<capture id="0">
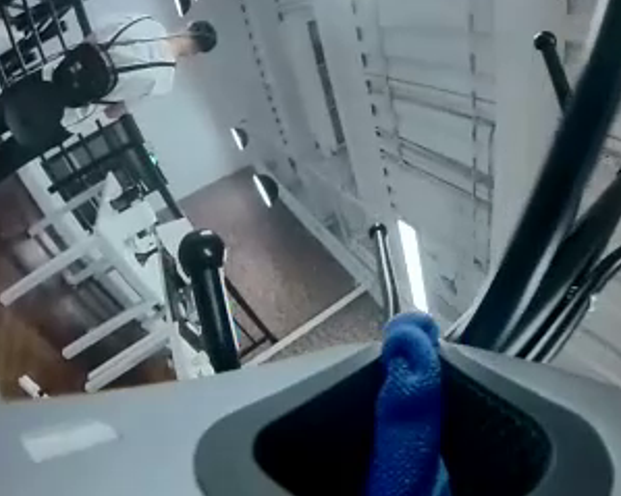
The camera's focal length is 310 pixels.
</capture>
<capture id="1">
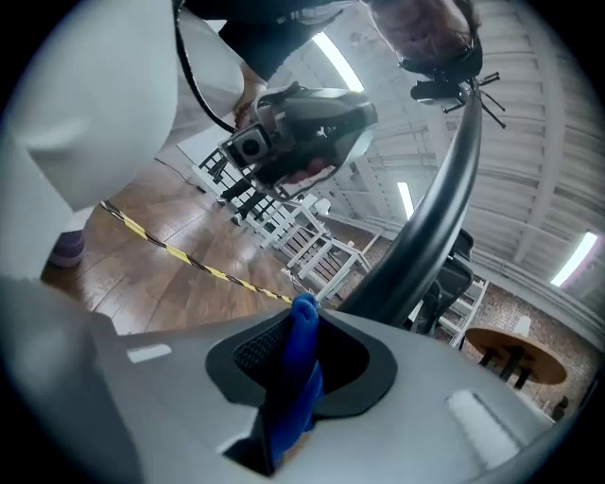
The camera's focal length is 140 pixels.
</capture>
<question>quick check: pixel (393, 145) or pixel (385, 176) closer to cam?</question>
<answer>pixel (393, 145)</answer>
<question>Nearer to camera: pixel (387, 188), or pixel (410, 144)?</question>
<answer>pixel (410, 144)</answer>
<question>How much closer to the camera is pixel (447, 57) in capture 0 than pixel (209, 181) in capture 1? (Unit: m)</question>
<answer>0.54</answer>
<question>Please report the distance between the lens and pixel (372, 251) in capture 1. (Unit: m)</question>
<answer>3.98</answer>
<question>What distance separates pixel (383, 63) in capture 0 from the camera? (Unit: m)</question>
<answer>2.32</answer>
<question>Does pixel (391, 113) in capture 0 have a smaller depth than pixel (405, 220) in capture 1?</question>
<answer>yes</answer>
